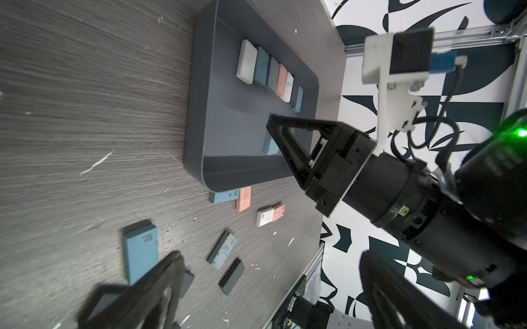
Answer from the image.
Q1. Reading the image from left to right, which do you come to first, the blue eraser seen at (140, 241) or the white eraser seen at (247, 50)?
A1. the blue eraser

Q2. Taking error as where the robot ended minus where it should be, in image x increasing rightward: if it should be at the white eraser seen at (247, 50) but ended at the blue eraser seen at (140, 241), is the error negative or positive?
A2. negative

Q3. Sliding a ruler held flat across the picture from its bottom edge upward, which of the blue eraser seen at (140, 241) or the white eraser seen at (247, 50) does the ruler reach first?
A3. the blue eraser

